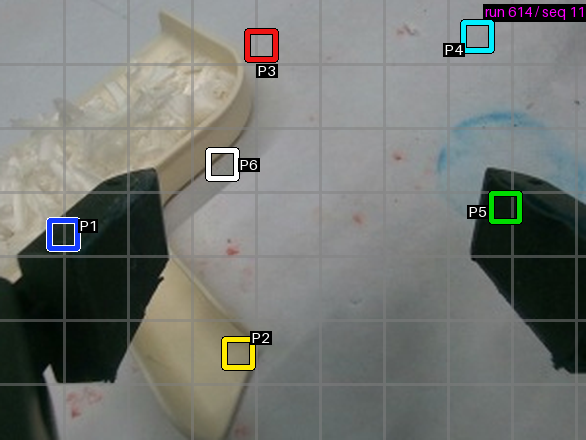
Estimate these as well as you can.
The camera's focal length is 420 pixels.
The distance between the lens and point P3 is 21.1 cm.
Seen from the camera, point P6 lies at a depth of 17.5 cm.
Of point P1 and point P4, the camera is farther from point P4.
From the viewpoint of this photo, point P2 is 13.1 cm away.
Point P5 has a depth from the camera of 9.0 cm.
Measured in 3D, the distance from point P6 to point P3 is 7.5 cm.
